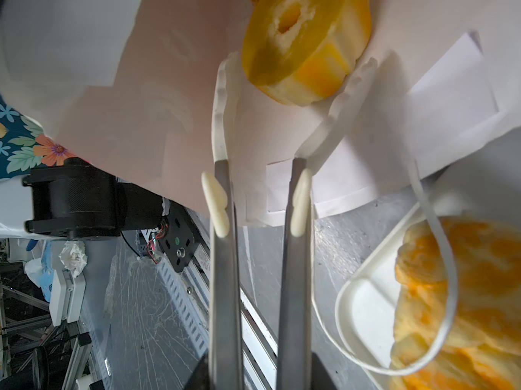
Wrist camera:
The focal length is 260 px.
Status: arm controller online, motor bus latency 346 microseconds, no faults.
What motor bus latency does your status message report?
346 microseconds

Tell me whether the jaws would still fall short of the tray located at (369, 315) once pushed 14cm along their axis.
no

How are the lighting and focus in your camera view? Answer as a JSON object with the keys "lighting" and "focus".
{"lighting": "adequate, with soft shadows", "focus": "slightly soft, but the main objects are recognisable"}

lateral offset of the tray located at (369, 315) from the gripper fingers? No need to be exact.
right by 9cm

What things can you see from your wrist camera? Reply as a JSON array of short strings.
["two gripper fingers with pale tips", "yellow and white round object with a hole", "orange and cream bread-like item", "white tray", "white cord or thin strip", "pale pink paper-like surface", "black mechanical part", "metal rail", "floral fabric", "scratched grey tabletop"]

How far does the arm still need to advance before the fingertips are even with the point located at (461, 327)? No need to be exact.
3cm

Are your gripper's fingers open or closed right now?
Open

